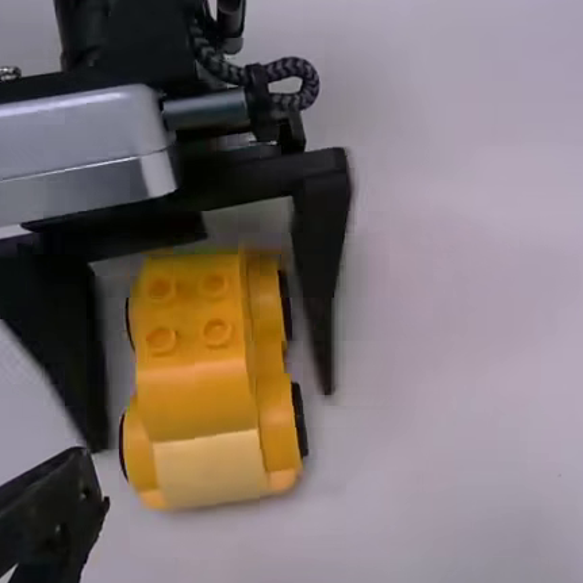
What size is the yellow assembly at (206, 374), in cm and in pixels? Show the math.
Actual size ~ 8.1 cm
Edge pixels: (194, 255), (219, 503)
Size in pixels = sqrt((219 - 194)**2 + (503 - 255)**2) = 249 px
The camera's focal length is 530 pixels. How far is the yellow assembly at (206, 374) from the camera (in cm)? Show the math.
Distance from the camera = focal length * actual size / size in pixels = 530 * 8.1 / 249 = 17.2 cm
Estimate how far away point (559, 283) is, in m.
0.237
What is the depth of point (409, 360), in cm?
21.7
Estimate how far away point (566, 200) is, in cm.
26.1
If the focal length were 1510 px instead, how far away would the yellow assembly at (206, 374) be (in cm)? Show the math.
Distance from the camera = focal length * actual size / size in pixels = 1510 * 8.1 / 249 = 49.1 cm
